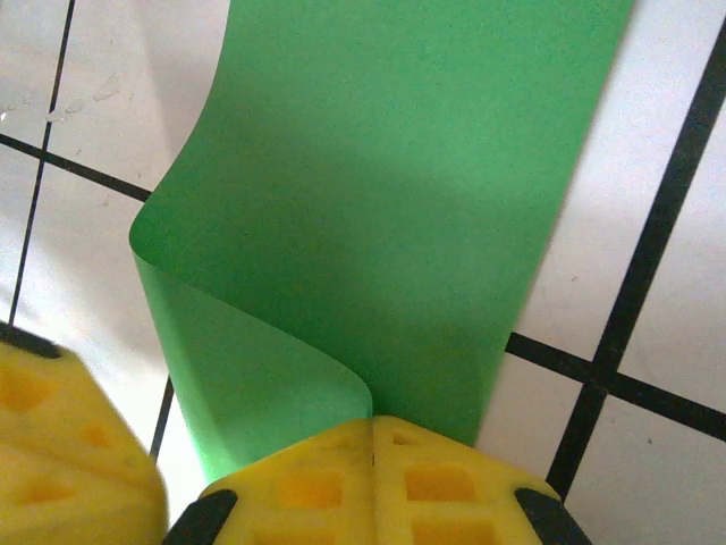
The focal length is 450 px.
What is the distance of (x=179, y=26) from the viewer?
13.2 centimetres

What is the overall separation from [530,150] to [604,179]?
0.014 m

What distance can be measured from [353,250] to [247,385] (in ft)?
0.137

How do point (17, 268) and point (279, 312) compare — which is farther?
point (17, 268)

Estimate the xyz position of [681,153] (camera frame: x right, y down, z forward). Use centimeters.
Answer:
(5.0, -1.9, 7.0)

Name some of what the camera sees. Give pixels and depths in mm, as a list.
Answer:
- paper (397, 204): 94 mm

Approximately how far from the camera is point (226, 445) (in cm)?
11.1

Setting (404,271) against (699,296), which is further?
(404,271)

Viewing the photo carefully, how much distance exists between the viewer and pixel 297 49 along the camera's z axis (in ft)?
0.357

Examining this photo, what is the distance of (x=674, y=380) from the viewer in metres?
0.070

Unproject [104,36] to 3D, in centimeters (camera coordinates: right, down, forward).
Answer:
(-8.8, -8.2, 15.2)

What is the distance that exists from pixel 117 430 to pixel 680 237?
92 millimetres

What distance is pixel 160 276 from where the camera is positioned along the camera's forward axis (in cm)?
12.5

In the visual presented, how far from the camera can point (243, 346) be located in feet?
0.357

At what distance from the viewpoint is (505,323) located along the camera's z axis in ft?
0.271

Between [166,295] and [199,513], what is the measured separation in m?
0.078

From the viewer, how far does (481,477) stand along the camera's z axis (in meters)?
0.067
